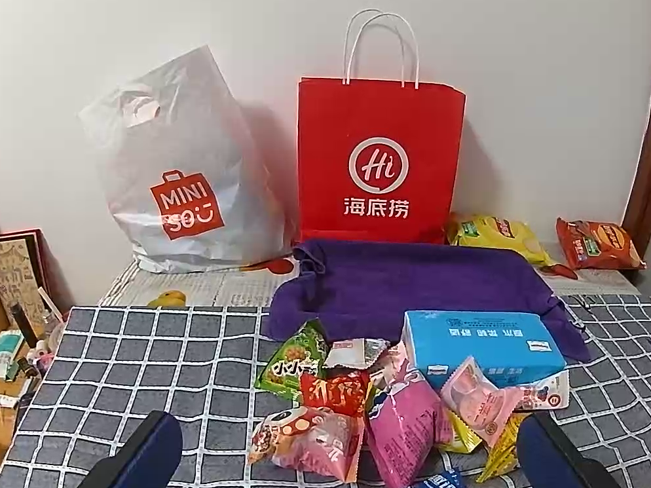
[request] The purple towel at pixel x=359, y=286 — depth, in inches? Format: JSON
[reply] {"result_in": 21.7}
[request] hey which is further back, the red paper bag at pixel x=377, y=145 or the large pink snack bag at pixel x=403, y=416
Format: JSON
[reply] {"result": "red paper bag"}
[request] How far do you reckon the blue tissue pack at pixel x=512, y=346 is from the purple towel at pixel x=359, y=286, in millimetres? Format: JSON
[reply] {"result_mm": 243}
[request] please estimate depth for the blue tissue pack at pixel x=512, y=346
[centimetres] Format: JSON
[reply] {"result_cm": 36.5}
